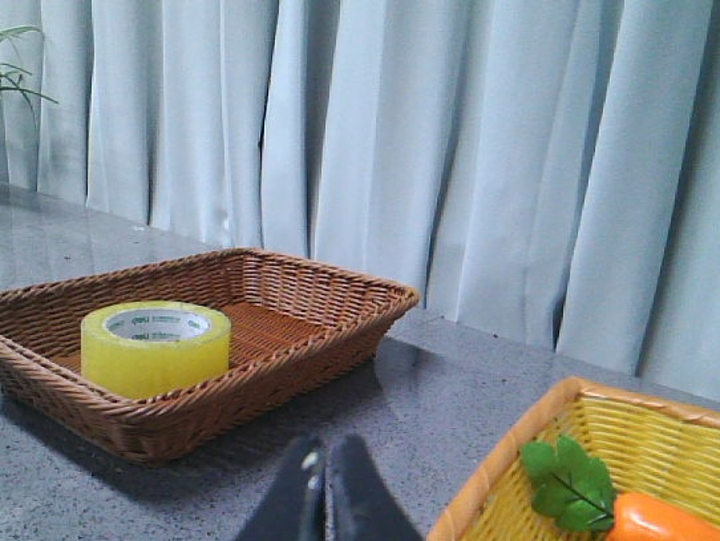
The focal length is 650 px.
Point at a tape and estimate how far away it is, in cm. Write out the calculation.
Pixel: (146, 348)
Opposite edges: (81, 349), (229, 349)
Apparent span = 229 - 81 = 148 px
Actual span ≈ 10.4 cm
Depth = focal length · actual span / apparent span = 650 · 10.4 / 148 = 45.7 cm
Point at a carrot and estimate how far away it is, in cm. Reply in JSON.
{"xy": [656, 539], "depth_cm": 33.3}
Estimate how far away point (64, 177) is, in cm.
122.2
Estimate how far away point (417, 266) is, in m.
0.77
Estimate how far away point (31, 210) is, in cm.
112.9
